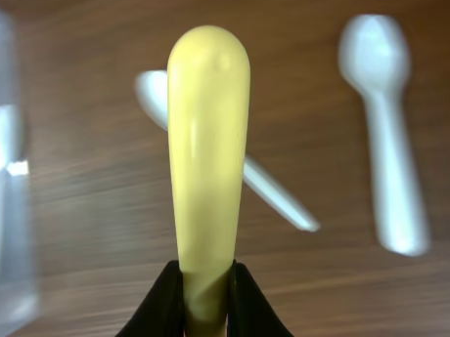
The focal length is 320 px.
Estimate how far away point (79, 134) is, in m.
0.281
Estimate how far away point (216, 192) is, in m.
0.075
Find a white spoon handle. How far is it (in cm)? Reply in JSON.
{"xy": [402, 228], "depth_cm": 20.8}
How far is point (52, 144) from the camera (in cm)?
28.8
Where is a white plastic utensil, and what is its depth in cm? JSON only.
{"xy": [375, 59], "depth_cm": 22.2}
